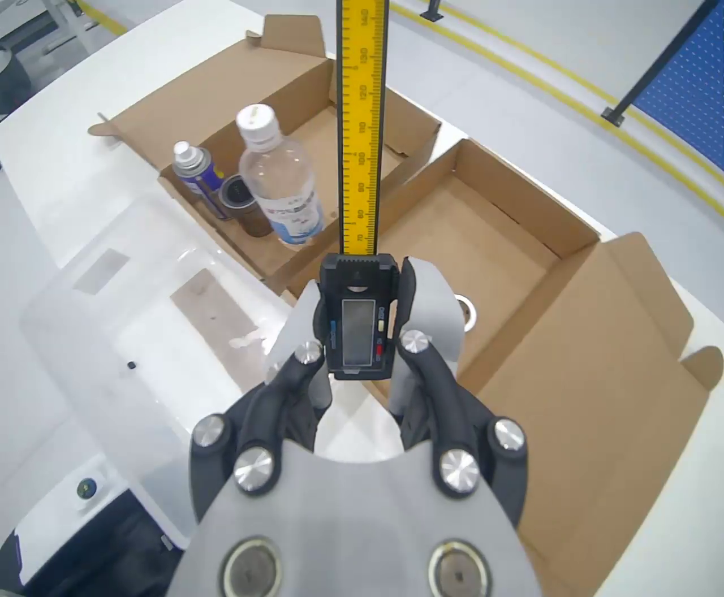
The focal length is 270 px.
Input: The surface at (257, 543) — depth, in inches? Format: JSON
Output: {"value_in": 1.8}
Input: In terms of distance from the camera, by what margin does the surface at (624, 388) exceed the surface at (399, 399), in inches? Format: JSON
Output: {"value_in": 7.8}
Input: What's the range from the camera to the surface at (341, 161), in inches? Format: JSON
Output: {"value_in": 3.8}
